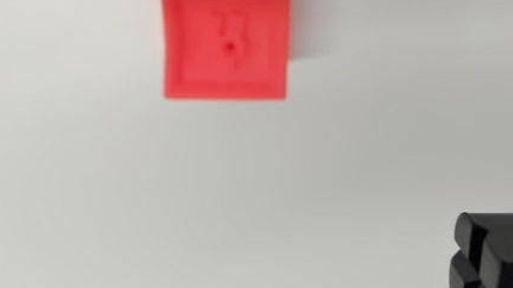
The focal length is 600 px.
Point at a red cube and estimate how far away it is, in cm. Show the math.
Position in the image: (226, 10)
Opposite edges: (165, 29), (289, 29)
Apparent size = 289 - 165 = 124 px
True size ≈ 5.2 cm
Depth = focal length · true size / apparent size = 600 · 5.2 / 124 = 25.2 cm
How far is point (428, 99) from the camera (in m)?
0.316
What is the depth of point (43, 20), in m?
0.306
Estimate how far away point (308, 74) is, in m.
0.313
